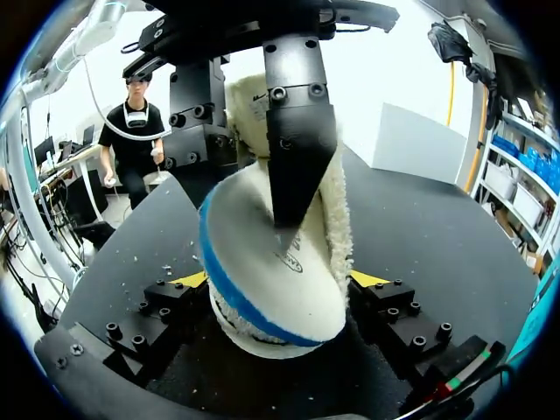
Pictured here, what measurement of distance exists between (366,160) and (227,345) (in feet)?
1.331

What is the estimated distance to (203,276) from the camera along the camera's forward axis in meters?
0.089

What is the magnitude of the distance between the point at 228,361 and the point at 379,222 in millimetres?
192

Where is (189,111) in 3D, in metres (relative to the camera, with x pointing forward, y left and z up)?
(0.067, 0.041, 0.043)

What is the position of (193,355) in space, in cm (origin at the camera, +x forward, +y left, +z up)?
(7.0, 4.9, -8.3)

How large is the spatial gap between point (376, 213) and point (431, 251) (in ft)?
0.275

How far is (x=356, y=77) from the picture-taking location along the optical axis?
3.335ft

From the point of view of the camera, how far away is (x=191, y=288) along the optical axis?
0.071 m

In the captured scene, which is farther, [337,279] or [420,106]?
[420,106]

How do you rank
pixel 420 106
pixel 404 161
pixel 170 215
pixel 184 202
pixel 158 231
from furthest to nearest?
pixel 420 106, pixel 404 161, pixel 184 202, pixel 170 215, pixel 158 231

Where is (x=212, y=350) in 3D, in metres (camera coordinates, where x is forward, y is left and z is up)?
(0.075, 0.039, -0.080)

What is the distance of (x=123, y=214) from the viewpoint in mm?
1330

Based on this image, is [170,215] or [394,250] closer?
[394,250]

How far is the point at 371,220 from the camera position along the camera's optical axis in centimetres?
19.1

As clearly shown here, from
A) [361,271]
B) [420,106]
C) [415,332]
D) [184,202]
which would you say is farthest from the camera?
[420,106]

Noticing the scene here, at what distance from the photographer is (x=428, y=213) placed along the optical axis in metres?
0.208

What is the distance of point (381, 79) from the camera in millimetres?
942

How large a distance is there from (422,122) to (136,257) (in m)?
0.500

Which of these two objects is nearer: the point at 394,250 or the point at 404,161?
the point at 394,250

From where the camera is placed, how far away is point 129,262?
4.58 inches

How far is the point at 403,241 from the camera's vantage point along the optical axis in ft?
0.526

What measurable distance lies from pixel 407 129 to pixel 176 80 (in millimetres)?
394

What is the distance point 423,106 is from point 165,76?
212.2 cm
